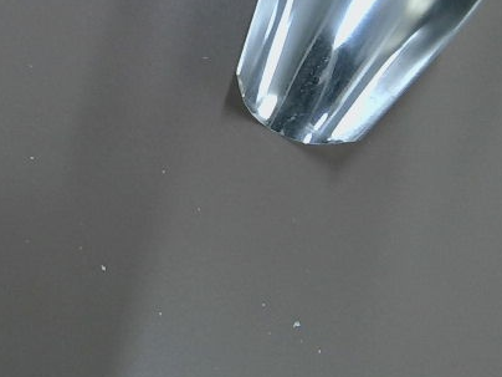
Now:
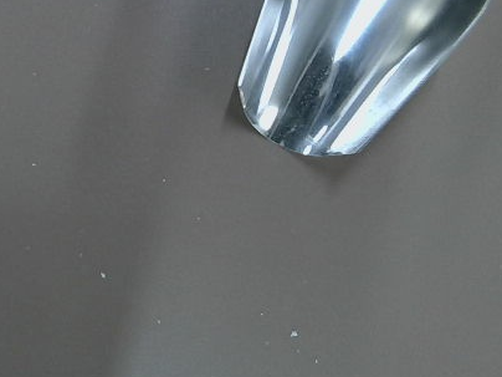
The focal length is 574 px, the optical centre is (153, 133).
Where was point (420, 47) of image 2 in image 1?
[421, 33]
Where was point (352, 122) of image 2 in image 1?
[352, 110]
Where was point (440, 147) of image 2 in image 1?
[442, 133]
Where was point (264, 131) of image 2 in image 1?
[263, 120]
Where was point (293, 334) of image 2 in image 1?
[296, 324]
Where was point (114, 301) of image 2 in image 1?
[115, 294]
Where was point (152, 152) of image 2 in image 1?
[151, 143]
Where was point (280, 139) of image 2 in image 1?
[280, 128]
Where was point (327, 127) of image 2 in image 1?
[327, 115]
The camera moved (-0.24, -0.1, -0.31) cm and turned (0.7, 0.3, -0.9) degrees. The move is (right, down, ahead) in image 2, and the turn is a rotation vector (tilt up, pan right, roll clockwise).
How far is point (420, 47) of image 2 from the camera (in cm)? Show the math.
In image 1: (421, 33)
Lens distortion: small
Without the rotation = (421, 33) rotated by (-0.7, -0.3, 0.9) degrees = (418, 45)
Shift in x = 418 - 420 = -2 px, too small to triangulate
Estimated depth ≈ 27.7 cm
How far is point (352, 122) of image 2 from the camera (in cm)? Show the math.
In image 1: (352, 110)
Lens distortion: small
Without the rotation = (352, 110) rotated by (-0.7, -0.3, 0.9) degrees = (349, 120)
Shift in x = 349 - 352 = -3 px, too small to triangulate
Estimated depth ≈ 28.2 cm
